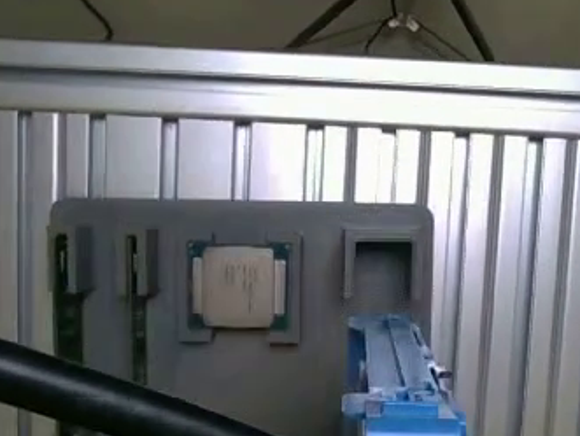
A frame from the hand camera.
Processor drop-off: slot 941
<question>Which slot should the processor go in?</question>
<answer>The processor should go in slot 941.</answer>
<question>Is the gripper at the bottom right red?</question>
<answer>No, it's blue.</answer>
<question>Estimate depth: the holder at pixel (321, 237). Roughly is fine.</question>
<answer>It's about 369 mm away.</answer>
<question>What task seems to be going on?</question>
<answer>Handling computer parts in a holder.</answer>
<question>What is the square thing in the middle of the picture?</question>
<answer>A computer processor (CPU).</answer>
